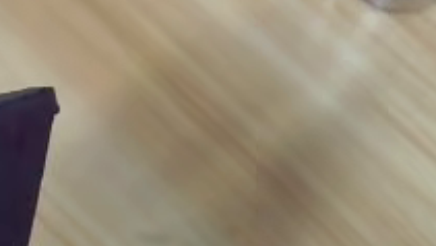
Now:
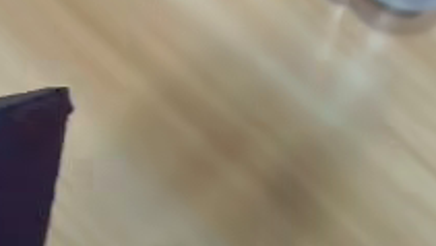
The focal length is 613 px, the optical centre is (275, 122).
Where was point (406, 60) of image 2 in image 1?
[402, 42]
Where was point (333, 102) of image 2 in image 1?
[327, 83]
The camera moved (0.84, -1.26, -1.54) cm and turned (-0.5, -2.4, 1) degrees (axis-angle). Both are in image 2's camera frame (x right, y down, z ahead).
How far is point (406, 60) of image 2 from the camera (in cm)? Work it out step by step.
Same point in image 1: (402, 42)
Lens distortion: small
Without the rotation = (402, 42) rotated by (0.5, 2.4, -1) degrees = (428, 33)
Parallax in y = 33 - 60 = -27 px
Pixels from centre = 33 - 122 = -89 px
Depth = (focal length * move down - pixels from centre * move ahead) / parallax = (613 * (-1.26) - (-89) * (-1.54)) / (-27) = (-772.38 - 137.06) / (-27) = -909.44 / (-27) = 33.7 cm
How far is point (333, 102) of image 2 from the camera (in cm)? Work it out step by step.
Same point in image 1: (327, 83)
Lens distortion: small
Without the rotation = (327, 83) rotated by (0.5, 2.4, -1) degrees = (352, 76)
Parallax in y = 76 - 102 = -26 px
Pixels from centre = 76 - 122 = -46 px
Depth = (focal length * move down - pixels from centre * move ahead) / parallax = (613 * (-1.26) - (-46) * (-1.54)) / (-26) = (-772.38 - 70.84) / (-26) = -843.22 / (-26) = 32.4 cm
